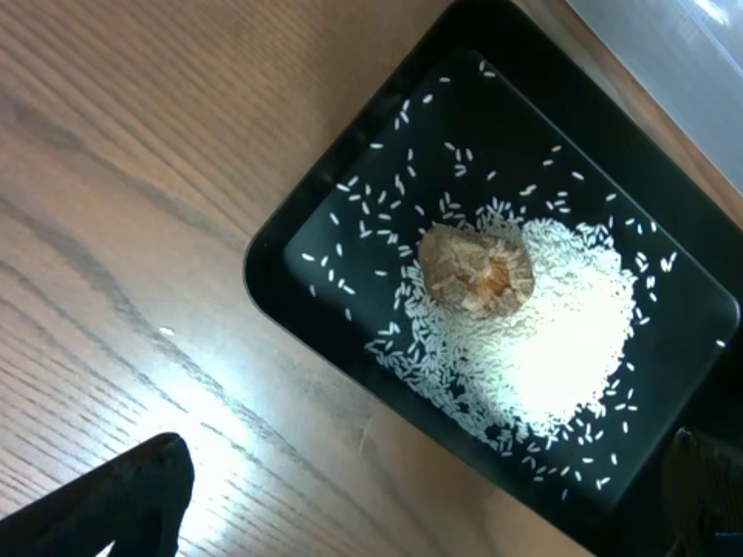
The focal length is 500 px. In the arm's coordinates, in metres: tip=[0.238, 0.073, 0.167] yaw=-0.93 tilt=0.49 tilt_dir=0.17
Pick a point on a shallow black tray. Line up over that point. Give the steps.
Shallow black tray: at (706, 387)
Where the gripper would land: (348, 335)
Gap right in the image ≈ 0.222 m
Gap up in the image ≈ -0.038 m
Image right, in the arm's axes = (cos(yaw), sin(yaw)) = (cos(-0.93), sin(-0.93)) = (0.598, -0.802)
Image up, in the arm's axes = (-sin(yaw), cos(yaw)) = (0.802, 0.598)
Move = gap right × image right + gap up × image up = 0.222 × (0.598, -0.802) + (-0.038) × (0.802, 0.598) = (0.102, -0.201) m
Target = tip + move = (0.238, 0.073) + (0.102, -0.201) = (0.340, -0.128) m
Length of the move = √(0.102² + (-0.201)²) = 0.225 m
Lined up to begin with (within 0.02 m)? 0.225 ≥ 0.02, so no
